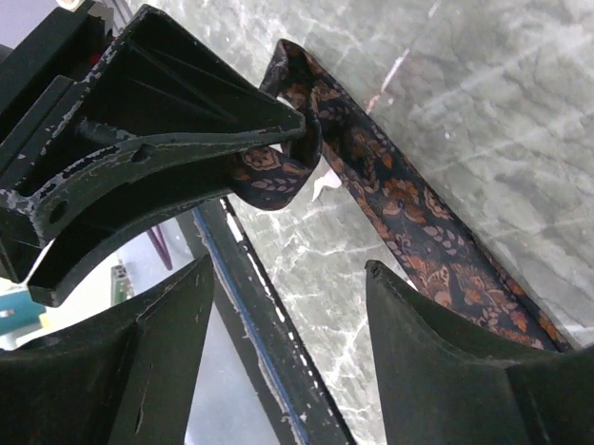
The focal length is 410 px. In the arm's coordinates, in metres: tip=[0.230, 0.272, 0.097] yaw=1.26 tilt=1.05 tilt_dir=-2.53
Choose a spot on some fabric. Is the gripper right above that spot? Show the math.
Fabric: at (454, 271)
Spot straight below the gripper: (428, 224)
Offset right in the picture ~ 0.016 m
Offset up in the picture ~ -0.018 m
Picture right, in the arm's axes = (cos(yaw), sin(yaw)) = (cos(1.26), sin(1.26)) = (0.306, 0.952)
Picture up, in the arm's axes = (-sin(yaw), cos(yaw)) = (-0.952, 0.306)
Move = offset right * picture right + offset up * picture up = 0.016 * (0.306, 0.952) + (-0.018) * (-0.952, 0.306) = (0.022, 0.010) m
New position = tip + move = (0.230, 0.272) + (0.022, 0.010) = (0.252, 0.282) m
Length of the move = sqrt(0.022**2 + 0.010**2) = 0.024 m
Lined up (within 0.02 m)? 0.024 >= 0.02, so no
